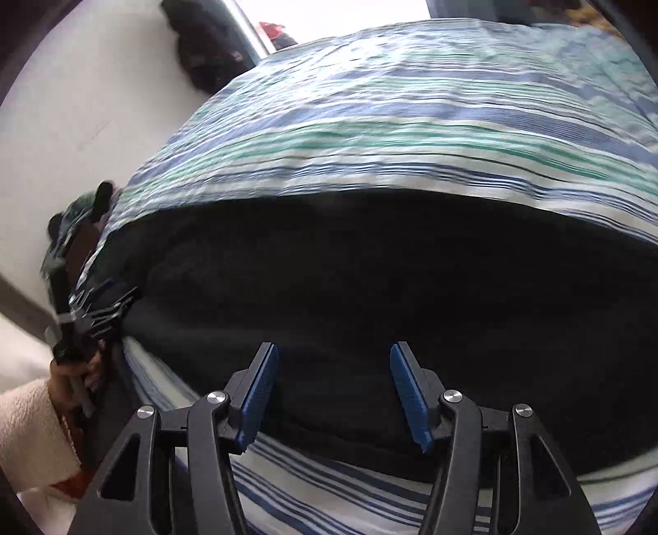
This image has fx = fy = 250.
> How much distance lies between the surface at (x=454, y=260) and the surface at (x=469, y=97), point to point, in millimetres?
Approx. 229 mm
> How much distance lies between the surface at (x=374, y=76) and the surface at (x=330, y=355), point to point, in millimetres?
Approx. 410 mm
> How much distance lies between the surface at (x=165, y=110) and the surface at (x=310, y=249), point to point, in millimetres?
Approx. 2530 mm
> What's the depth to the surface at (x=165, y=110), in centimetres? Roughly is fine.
Approx. 151 cm
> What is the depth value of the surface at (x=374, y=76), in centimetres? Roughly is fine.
Approx. 30 cm
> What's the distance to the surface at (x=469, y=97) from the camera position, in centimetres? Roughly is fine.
Approx. 20 cm
